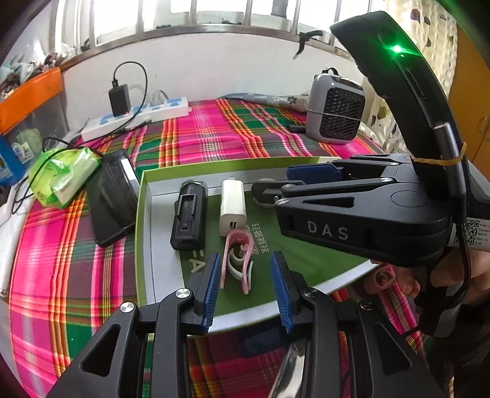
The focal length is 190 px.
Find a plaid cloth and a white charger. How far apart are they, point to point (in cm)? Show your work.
Plaid cloth: pixel (99, 277), depth ≈ 13.0 cm
White charger: pixel (232, 212), depth ≈ 14.4 cm
Gap in the image plane ≈ 14.2 cm
Depth gap = 14.4 - 13.0 = 1.4 cm
Straight-line distance = √(gap in the image plane² + depth gap²) = √(14.2² + 1.4²) = 14.3 cm
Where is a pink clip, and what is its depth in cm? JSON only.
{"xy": [240, 237], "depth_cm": 15.1}
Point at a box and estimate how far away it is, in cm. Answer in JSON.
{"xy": [164, 270], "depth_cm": 13.8}
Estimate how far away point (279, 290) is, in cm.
8.9
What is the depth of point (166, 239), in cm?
15.6
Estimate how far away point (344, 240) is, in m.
0.067
